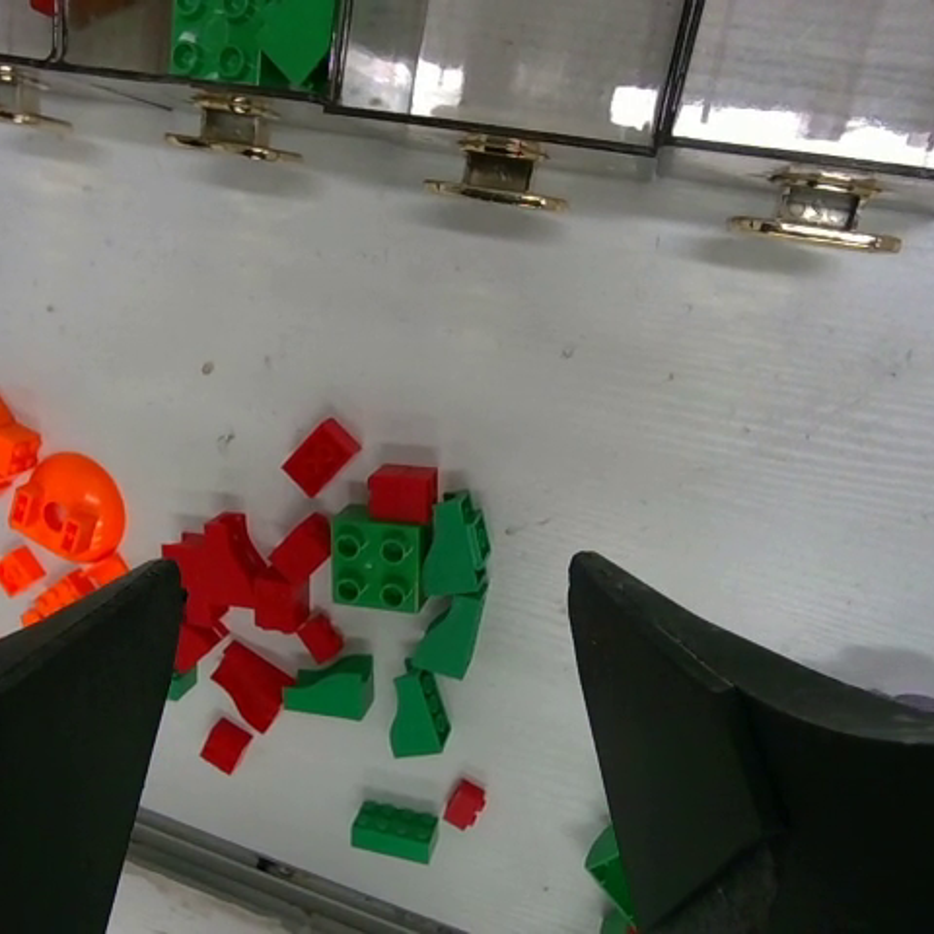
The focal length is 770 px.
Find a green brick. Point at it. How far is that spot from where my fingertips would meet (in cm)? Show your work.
Where the fingertips would meet: pixel (373, 572), depth ≈ 14.9 cm
Green brick: pixel (394, 831), depth ≈ 29.6 cm
Forward = object depth - fingertip depth = 29.6 - 14.9 = 14.7 cm
Right of the fingertips ≈ 0.3 cm
Down from the fingertips ≈ 12.0 cm
Straight-line distance = √(forward² + right² + down²) = √(14.7² + 0.3² + 12.0²) = 19.0 cm
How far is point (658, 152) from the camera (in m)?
0.167
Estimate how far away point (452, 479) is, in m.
0.267
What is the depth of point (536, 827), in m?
0.292
